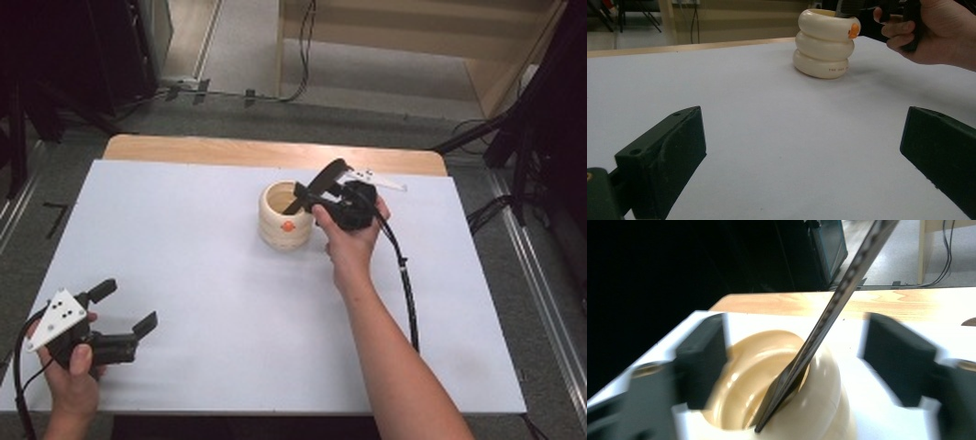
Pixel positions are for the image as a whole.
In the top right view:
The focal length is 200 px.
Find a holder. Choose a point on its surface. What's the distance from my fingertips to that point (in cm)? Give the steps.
Where the fingertips would meet: at (799, 113), depth ≈ 11.2 cm
Holder: at (824, 43), depth ≈ 31.2 cm
Ahead = object depth - fingertip depth = 31.2 - 11.2 = 20.0 cm
Right of the fingertips ≈ 5.8 cm
Down from the fingertips ≈ -10.7 cm
Distance = √(ahead² + right² + down²) = √(20.0² + 5.8² + (-10.7)²) = 23.4 cm
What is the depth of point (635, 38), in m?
2.404
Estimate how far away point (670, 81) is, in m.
0.282
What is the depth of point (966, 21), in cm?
26.7
